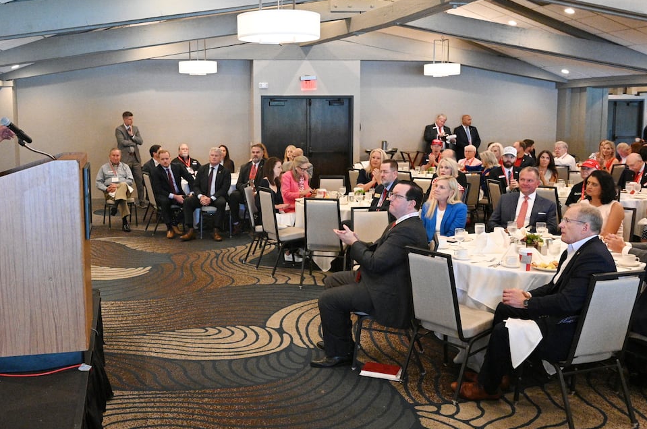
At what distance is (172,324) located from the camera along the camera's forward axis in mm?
5814

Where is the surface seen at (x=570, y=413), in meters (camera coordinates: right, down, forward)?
(1.41, 1.15, 4.00)

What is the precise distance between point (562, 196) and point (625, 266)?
15.1 feet

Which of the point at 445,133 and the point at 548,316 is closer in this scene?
the point at 548,316

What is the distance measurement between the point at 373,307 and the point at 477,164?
290 inches

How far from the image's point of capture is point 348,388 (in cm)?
457

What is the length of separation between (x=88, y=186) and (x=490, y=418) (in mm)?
2797

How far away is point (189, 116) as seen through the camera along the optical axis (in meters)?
14.5

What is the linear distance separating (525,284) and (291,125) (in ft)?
34.4

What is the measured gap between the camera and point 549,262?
16.2 ft

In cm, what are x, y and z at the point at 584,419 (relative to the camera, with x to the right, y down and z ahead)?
(157, 125, 423)

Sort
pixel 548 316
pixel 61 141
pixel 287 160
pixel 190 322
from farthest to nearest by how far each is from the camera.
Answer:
pixel 61 141 > pixel 287 160 > pixel 190 322 > pixel 548 316

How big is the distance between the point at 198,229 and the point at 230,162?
5.22 ft

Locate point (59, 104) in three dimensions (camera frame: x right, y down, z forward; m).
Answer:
(-5.75, -2.40, 13.80)

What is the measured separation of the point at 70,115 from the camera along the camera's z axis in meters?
13.9

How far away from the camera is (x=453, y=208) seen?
6062 millimetres

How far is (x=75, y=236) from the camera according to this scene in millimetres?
3086

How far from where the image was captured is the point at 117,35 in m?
10.5

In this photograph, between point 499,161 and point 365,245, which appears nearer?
point 365,245

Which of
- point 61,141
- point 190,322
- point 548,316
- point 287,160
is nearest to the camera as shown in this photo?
point 548,316

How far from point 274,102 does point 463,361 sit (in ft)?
35.3

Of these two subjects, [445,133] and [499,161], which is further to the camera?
[445,133]

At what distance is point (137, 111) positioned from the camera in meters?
14.2
